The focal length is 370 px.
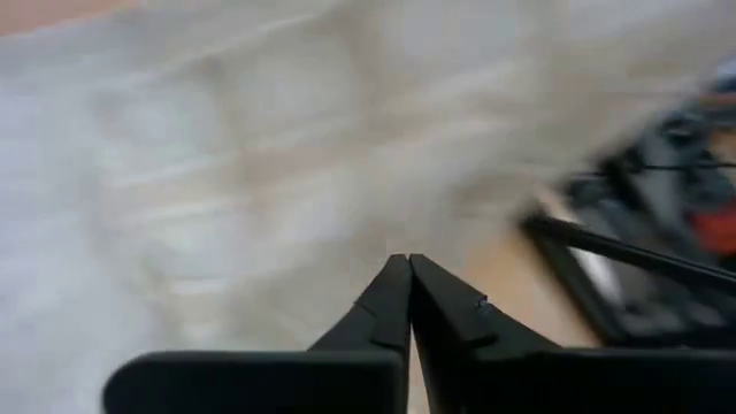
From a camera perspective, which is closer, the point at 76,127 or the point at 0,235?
the point at 0,235

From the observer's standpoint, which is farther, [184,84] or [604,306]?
[604,306]

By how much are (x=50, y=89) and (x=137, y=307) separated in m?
0.15

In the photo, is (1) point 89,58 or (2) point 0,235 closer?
(2) point 0,235

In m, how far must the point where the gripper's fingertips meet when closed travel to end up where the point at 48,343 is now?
0.20

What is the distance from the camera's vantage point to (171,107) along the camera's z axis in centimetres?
27.7

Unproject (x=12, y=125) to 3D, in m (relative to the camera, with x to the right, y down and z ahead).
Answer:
(-0.207, -0.049, 0.213)

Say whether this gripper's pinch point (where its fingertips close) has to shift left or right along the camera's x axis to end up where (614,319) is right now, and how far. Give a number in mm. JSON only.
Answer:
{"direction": "right", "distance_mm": 355}

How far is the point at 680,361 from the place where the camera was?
0.114ft

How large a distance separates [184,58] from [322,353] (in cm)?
33.4

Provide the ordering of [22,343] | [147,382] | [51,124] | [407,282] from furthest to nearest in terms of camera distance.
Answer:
[51,124] → [22,343] → [407,282] → [147,382]

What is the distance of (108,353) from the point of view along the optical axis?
0.20 m

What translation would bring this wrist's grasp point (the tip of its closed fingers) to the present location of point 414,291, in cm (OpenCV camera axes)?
(0.0, 0.0, -2.2)

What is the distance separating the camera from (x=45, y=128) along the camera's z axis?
0.731 ft

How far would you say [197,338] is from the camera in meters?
0.23

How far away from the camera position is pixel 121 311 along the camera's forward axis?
21.0 centimetres

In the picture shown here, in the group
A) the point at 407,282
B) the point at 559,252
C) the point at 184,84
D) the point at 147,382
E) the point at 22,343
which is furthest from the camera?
the point at 559,252

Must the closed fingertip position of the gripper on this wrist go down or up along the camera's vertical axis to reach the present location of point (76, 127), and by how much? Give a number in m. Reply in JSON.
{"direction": "up", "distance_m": 0.072}

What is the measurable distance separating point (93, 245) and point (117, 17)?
181 millimetres

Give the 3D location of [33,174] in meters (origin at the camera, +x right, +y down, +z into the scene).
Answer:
(-0.193, -0.021, 0.210)

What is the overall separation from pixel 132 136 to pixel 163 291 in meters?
0.11

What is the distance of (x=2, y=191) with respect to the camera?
0.20 m

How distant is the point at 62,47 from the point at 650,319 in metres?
0.71

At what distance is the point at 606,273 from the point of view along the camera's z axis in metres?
0.58

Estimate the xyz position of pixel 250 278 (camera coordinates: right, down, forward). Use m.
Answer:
(-0.086, 0.048, 0.263)

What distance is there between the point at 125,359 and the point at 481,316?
0.22 meters

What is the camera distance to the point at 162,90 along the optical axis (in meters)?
0.28
